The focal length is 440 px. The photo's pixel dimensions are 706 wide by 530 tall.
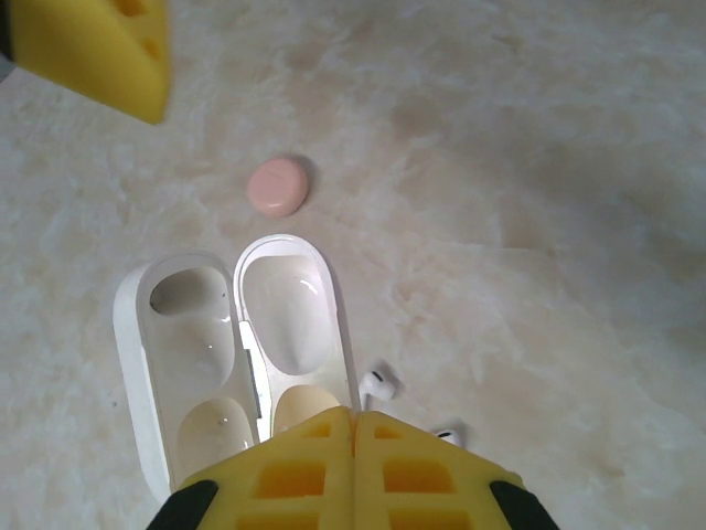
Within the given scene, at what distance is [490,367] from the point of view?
10.51 inches

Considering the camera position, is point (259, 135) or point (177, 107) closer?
point (259, 135)

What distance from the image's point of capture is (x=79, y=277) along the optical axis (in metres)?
0.381

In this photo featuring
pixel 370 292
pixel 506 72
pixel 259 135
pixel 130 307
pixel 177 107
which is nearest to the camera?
pixel 130 307

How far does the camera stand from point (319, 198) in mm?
342

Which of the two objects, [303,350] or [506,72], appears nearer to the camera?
[303,350]

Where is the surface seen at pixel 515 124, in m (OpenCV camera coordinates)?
(0.120, -0.107, 0.318)

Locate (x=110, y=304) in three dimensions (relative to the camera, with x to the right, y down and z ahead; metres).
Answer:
(-0.203, 0.029, 0.362)

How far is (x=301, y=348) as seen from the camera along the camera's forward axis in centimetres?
9.1

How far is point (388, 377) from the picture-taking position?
282 millimetres

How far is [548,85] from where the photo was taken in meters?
0.321

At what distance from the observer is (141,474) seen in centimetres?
30.3

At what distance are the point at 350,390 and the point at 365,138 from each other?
11.54 inches

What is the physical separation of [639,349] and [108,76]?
0.285 metres

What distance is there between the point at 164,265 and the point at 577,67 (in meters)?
0.345

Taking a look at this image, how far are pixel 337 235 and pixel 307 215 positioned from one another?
0.104 feet

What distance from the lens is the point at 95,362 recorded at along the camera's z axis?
346mm
